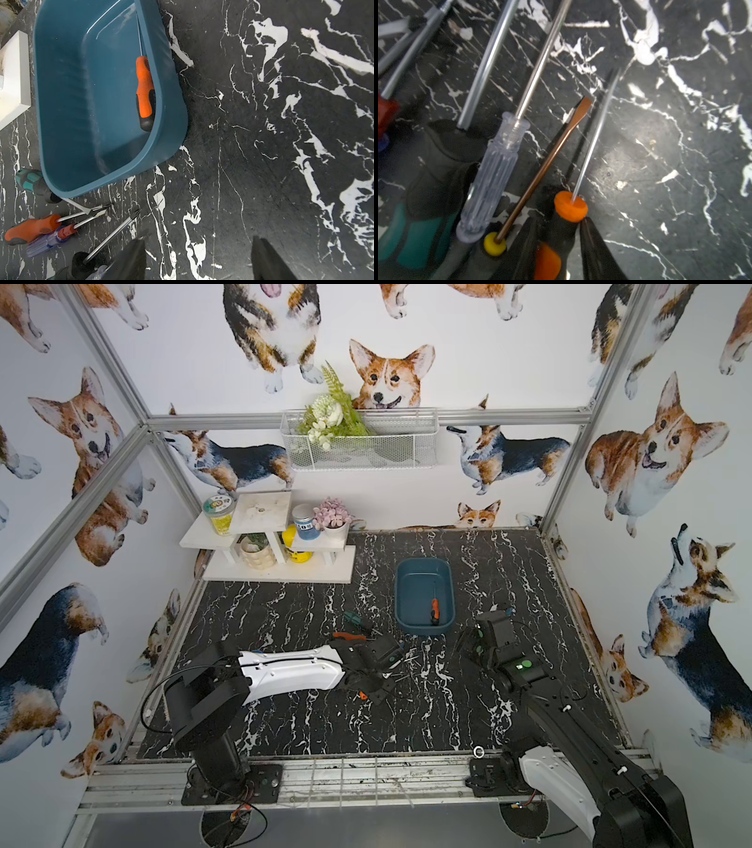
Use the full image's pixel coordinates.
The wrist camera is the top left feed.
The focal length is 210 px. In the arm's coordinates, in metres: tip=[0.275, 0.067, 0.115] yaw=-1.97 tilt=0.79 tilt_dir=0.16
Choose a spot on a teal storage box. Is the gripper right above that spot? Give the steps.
Teal storage box: pixel (75, 83)
Where the gripper would land: (255, 212)
Error right in the image ≈ -0.233 m
Error up in the image ≈ 0.141 m
Image right, in the arm's axes = (cos(yaw), sin(yaw)) = (cos(-1.97), sin(-1.97)) = (-0.389, -0.921)
Image up, in the arm's axes = (-sin(yaw), cos(yaw)) = (0.921, -0.389)
Move = error right * image right + error up * image up = -0.233 * (-0.389, -0.921) + 0.141 * (0.921, -0.389) = (0.220, 0.160) m
Goal = tip + move = (0.275, 0.067) + (0.220, 0.160) = (0.495, 0.227) m
Length of the move = sqrt(0.220^2 + 0.160^2) = 0.272 m
Lined up (within 0.02 m)? 0.272 >= 0.02, so no
